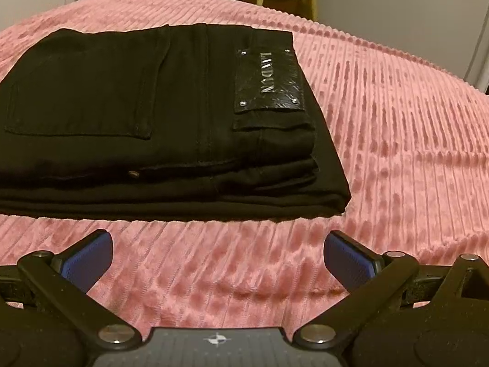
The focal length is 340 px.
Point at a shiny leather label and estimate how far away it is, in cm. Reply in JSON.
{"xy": [267, 72], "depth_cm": 28.7}
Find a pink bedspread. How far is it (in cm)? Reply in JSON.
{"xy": [450, 173], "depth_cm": 28.5}
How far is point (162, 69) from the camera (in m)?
0.30
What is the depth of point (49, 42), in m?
0.36
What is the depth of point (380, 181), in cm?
27.6
